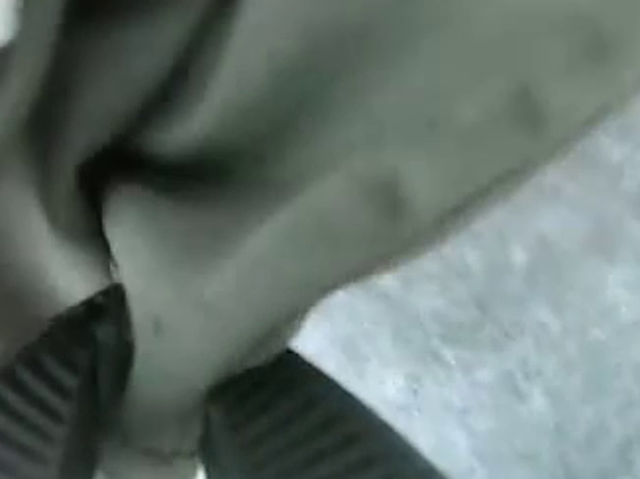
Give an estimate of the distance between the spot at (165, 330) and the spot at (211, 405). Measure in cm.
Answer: roughly 1.5 cm
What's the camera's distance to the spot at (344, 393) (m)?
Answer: The depth is 0.116 m.
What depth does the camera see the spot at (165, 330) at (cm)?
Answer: It's 12.7 cm away.
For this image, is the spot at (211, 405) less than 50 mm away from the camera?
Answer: no
